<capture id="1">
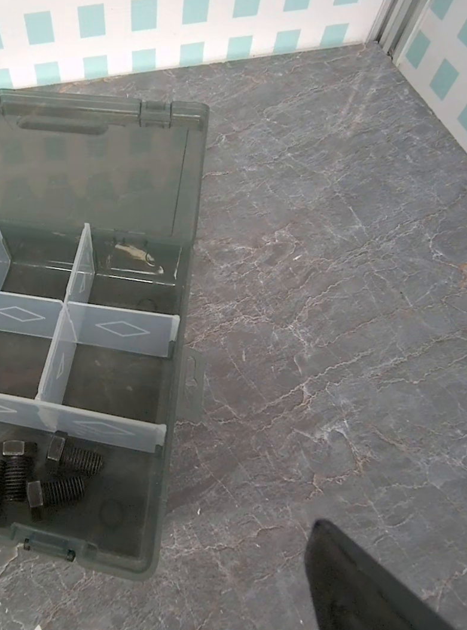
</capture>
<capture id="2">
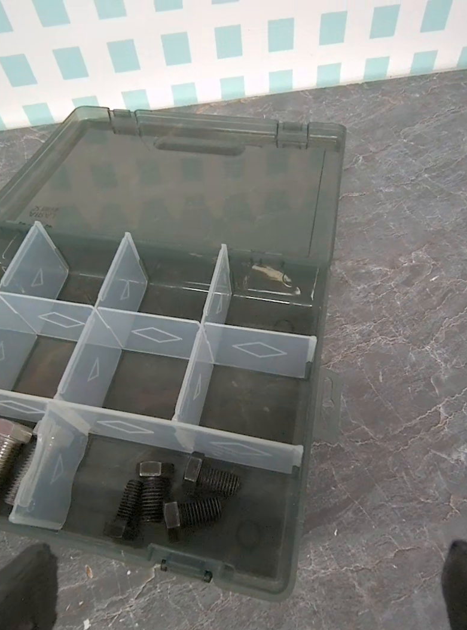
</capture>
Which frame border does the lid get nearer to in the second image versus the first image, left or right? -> right
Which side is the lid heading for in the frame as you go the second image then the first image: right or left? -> left
